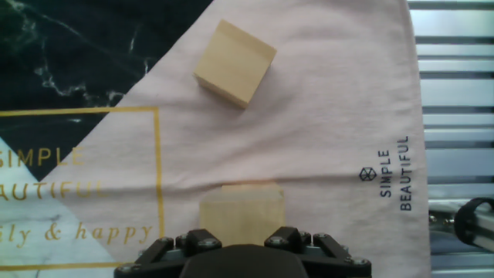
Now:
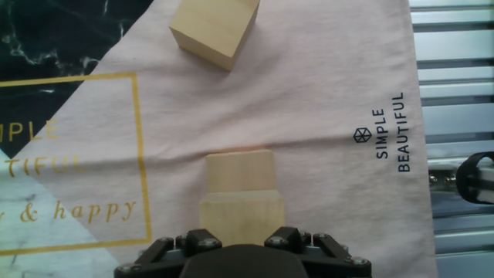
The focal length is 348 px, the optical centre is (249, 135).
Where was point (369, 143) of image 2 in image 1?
[374, 181]
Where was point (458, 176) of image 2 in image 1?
[457, 219]
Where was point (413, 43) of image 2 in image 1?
[419, 91]
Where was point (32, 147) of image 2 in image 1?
[58, 172]
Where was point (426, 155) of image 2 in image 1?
[427, 196]
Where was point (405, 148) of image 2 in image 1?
[408, 188]
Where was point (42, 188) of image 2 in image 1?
[66, 210]
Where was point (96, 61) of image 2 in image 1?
[122, 95]
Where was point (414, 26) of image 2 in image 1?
[420, 74]
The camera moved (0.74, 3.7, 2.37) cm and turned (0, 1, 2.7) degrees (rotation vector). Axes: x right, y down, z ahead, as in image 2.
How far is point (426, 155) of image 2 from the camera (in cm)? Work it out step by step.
In image 1: (427, 196)
Lens distortion: small
Corrected for the turn = (427, 196) rotated by (0, -1, -2.7) degrees = (422, 187)
Disparity in y = 187 − 155 = 32 px
Pixels from centre = 187 − 135 = 52 px
Depth = (focal length × move down − pixels from centre × move ahead) / disparity = (348 × 3.7 − 52 × 2.37) / 32 = (1287.6 − 123.24) / 32 = 1164.36 / 32 = 36.4 cm
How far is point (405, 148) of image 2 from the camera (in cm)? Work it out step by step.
In image 1: (408, 188)
Lens distortion: small
Corrected for the turn = (408, 188) rotated by (0, -1, -2.7) degrees = (403, 180)
Disparity in y = 180 − 148 = 32 px
Pixels from centre = 180 − 135 = 45 px
Depth = (focal length × move down − pixels from centre × move ahead) / disparity = (348 × 3.7 − 45 × 2.37) / 32 = (1287.6 − 106.65) / 32 = 1180.95 / 32 = 36.9 cm
